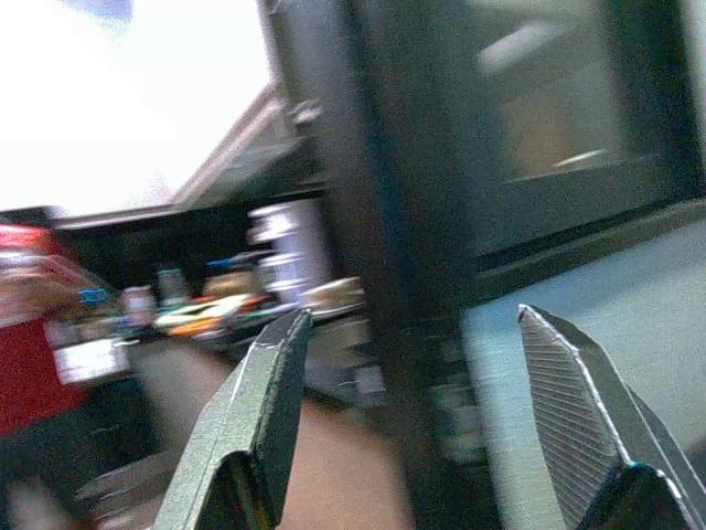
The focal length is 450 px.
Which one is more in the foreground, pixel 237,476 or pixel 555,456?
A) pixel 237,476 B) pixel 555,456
A)
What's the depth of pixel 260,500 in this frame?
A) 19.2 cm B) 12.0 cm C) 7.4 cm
C)
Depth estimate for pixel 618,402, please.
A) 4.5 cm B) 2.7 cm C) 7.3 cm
C)
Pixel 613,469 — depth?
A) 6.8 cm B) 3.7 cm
A)
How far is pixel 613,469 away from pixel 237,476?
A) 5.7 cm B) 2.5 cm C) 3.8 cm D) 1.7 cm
A)
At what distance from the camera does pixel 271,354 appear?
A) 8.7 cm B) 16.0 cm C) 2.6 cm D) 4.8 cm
A)
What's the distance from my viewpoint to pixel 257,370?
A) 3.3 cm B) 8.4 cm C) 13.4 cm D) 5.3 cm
B)
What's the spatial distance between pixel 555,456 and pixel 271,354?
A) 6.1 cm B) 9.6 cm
A)
